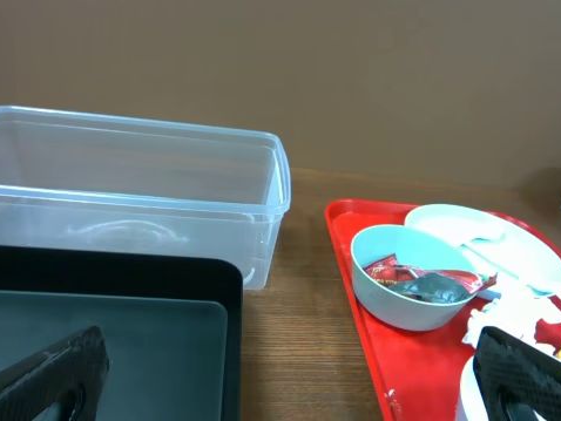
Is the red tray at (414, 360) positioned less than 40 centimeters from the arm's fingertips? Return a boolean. True
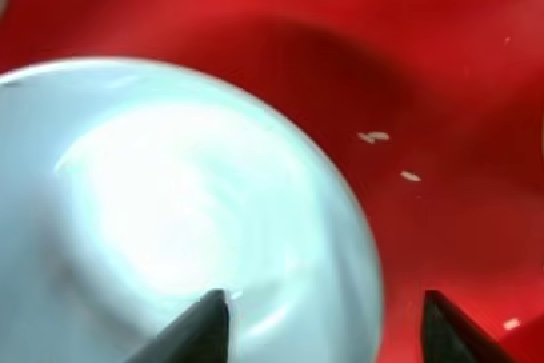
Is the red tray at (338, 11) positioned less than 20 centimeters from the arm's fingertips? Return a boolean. True
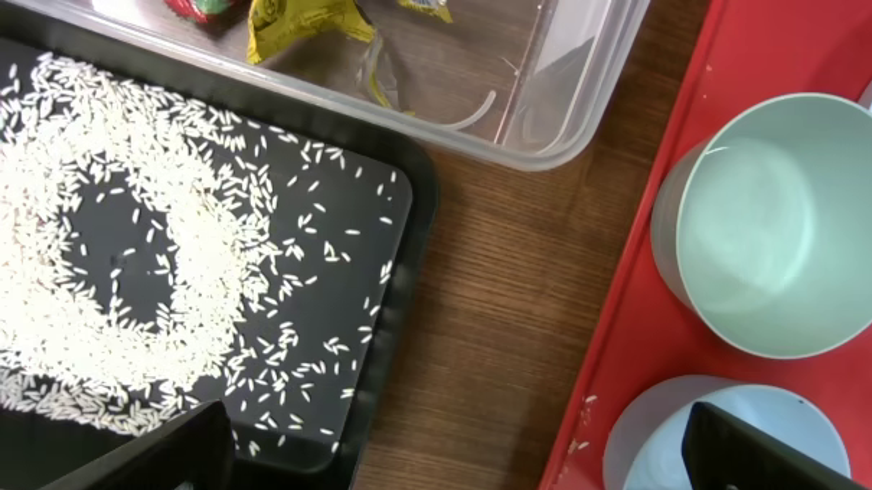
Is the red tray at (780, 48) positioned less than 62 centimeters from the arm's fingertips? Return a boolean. True
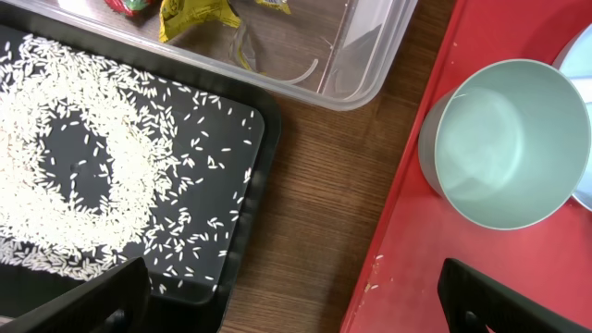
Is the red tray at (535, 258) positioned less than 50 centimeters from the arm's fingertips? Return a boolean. True
